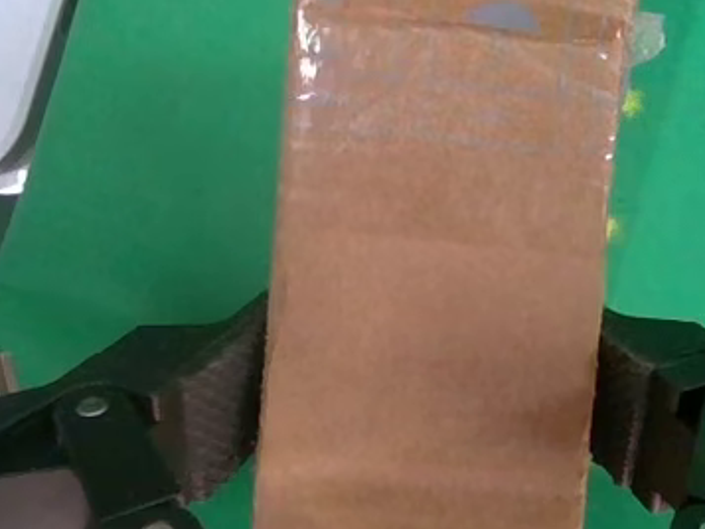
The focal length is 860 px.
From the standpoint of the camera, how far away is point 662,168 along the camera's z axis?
37.1 centimetres

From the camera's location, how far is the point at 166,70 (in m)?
0.40

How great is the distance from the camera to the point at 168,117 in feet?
1.32

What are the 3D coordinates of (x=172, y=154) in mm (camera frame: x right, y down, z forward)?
(-83, -51, 403)

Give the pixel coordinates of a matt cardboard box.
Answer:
(441, 227)

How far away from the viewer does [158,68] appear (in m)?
0.40

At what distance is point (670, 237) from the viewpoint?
14.64 inches

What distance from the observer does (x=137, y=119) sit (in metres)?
0.41

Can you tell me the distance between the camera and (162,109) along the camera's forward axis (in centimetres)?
40.4

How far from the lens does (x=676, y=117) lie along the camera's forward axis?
370mm
